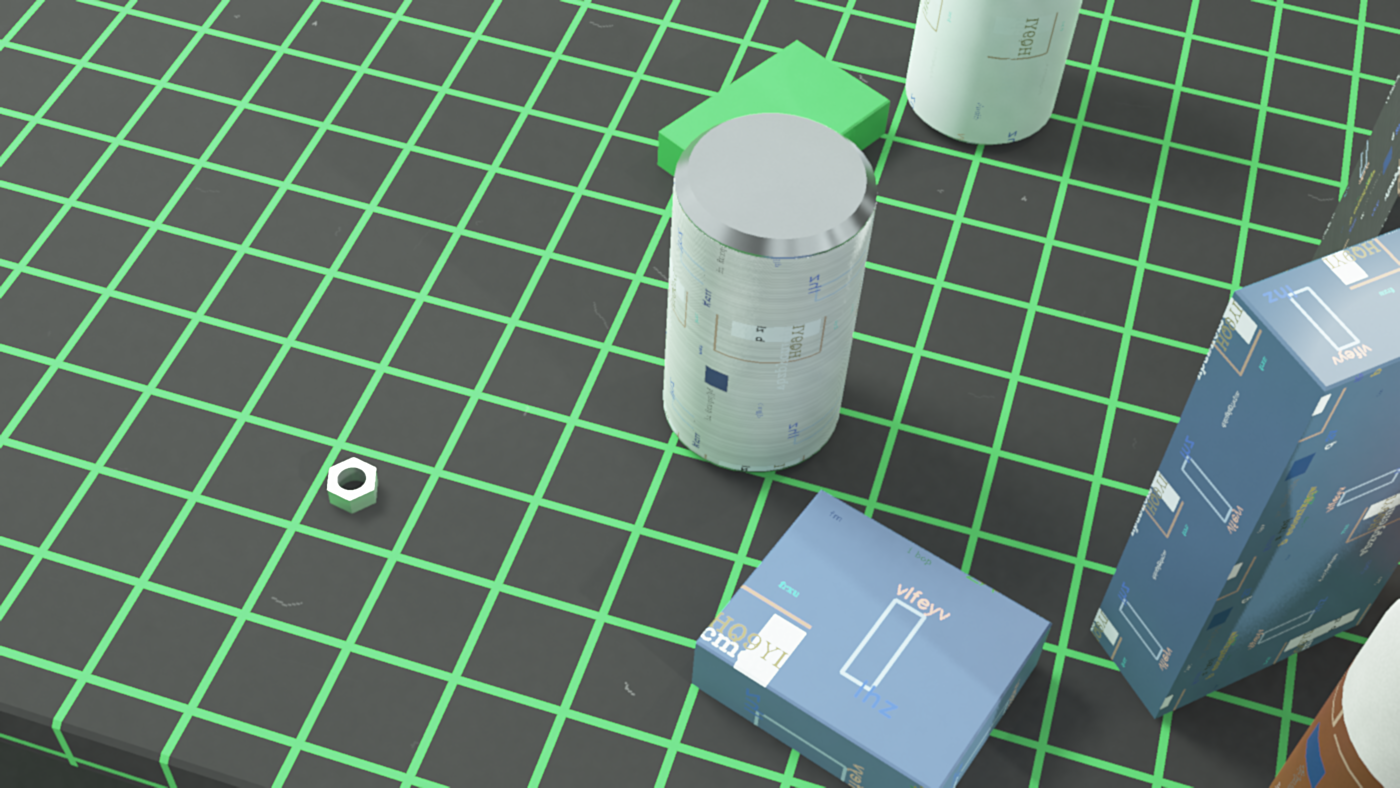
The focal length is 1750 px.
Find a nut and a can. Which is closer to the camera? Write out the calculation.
Nut: pixel (352, 474), depth ~ 62.7 cm
Can: pixel (764, 288), depth ~ 55.8 cm
Depths: 55.8 < 62.7
Answer: can
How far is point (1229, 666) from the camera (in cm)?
57.8
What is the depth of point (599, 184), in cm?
73.0
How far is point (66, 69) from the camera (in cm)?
75.9
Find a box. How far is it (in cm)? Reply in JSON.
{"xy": [1269, 485], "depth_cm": 48.2}
